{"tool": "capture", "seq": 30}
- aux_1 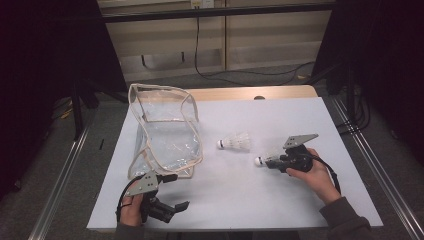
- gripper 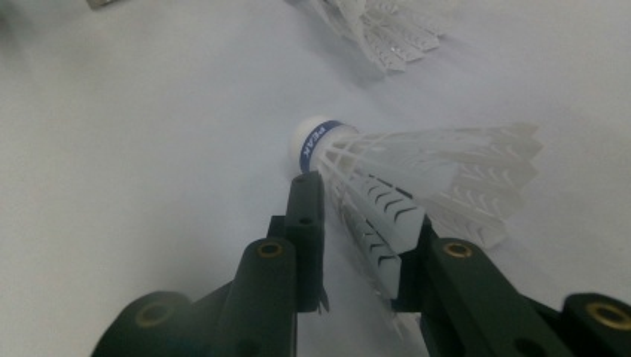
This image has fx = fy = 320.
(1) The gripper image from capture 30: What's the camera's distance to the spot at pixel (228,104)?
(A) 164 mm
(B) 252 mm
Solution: A
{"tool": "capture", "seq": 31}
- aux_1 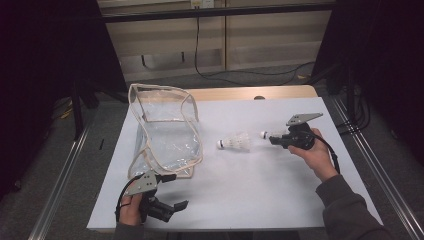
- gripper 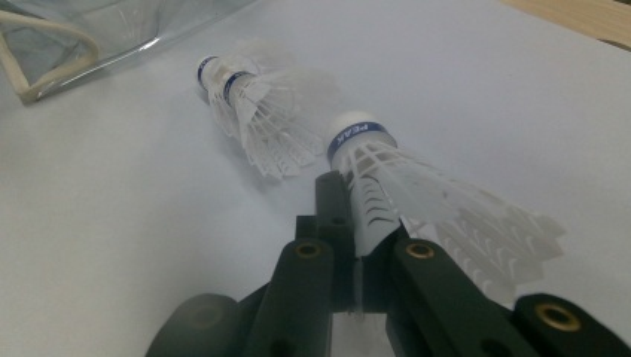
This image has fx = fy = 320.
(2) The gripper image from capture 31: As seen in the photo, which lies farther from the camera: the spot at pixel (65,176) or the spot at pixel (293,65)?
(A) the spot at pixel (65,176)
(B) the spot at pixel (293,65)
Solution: B
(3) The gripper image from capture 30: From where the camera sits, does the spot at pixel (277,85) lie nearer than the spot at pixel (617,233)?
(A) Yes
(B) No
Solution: B
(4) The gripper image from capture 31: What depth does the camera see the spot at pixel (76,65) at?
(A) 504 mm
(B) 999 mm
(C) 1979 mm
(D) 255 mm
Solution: D
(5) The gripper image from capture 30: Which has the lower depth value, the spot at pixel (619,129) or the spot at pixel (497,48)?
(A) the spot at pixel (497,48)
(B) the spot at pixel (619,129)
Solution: B
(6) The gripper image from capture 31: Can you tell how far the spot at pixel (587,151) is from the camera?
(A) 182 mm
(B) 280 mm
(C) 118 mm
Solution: A
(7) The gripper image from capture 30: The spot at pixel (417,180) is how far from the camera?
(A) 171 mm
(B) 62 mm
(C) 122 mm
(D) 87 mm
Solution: D
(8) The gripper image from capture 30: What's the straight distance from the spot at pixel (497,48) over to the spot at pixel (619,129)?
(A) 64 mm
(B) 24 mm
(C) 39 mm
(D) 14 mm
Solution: A
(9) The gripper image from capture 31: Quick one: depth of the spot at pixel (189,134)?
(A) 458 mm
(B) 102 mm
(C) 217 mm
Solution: C
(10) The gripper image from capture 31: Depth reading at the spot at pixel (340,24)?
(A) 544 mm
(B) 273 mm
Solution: B
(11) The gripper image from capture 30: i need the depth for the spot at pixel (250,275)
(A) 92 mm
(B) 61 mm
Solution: B
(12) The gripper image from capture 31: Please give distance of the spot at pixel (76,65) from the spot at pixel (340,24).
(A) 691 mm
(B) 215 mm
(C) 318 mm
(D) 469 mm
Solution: B
